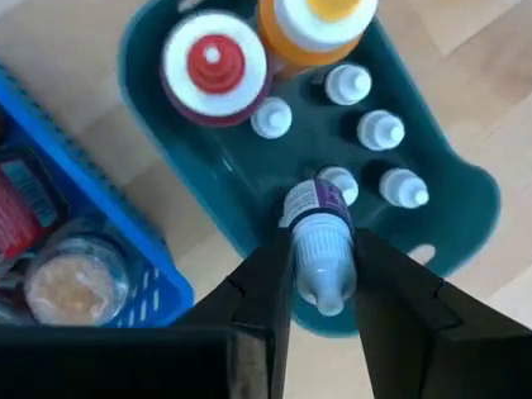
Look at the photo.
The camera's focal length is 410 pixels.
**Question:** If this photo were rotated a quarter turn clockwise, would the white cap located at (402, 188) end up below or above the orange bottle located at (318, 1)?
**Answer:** below

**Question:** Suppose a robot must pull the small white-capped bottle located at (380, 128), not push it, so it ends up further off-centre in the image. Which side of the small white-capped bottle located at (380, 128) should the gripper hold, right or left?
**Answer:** right

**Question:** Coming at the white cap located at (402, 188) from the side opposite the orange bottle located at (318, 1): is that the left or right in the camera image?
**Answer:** right

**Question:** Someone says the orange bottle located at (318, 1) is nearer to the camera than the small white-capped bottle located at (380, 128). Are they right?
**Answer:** yes

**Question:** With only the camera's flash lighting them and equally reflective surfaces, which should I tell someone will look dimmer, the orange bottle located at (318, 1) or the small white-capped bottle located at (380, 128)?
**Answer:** the small white-capped bottle

